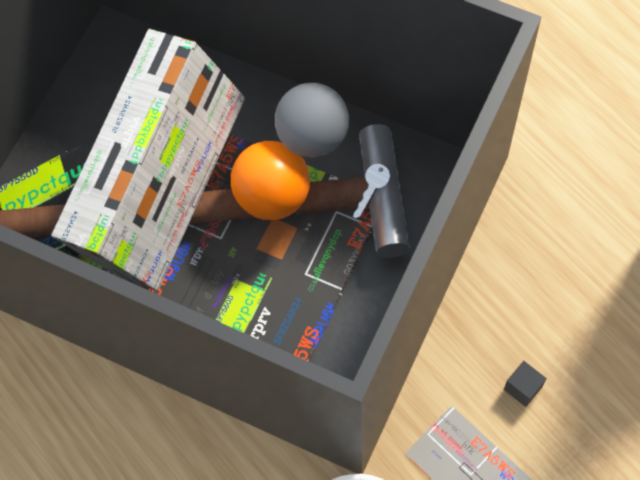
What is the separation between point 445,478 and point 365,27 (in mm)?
352

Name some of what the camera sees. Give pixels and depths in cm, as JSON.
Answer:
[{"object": "box", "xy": [150, 161], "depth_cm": 90.0}, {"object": "ball", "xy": [311, 120], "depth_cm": 93.3}]

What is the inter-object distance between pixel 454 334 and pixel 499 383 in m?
0.053

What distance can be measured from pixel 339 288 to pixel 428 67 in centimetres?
18.9

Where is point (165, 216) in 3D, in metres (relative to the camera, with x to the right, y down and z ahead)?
(-0.116, -0.018, 0.941)

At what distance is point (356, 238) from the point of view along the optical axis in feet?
3.367

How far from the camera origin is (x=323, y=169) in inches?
42.00

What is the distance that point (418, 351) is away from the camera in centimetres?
100.1

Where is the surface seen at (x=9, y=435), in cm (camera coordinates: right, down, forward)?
(-24.5, 15.4, 99.1)

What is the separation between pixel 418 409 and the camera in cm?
98.8

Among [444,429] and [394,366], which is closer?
[394,366]

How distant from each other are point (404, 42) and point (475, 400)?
11.21 inches

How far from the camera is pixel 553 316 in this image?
3.325ft

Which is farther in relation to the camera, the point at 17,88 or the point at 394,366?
the point at 17,88

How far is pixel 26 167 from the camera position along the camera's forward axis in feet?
3.532

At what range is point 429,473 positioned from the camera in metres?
0.968

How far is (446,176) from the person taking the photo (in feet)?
3.479

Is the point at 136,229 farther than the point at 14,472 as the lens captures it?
No
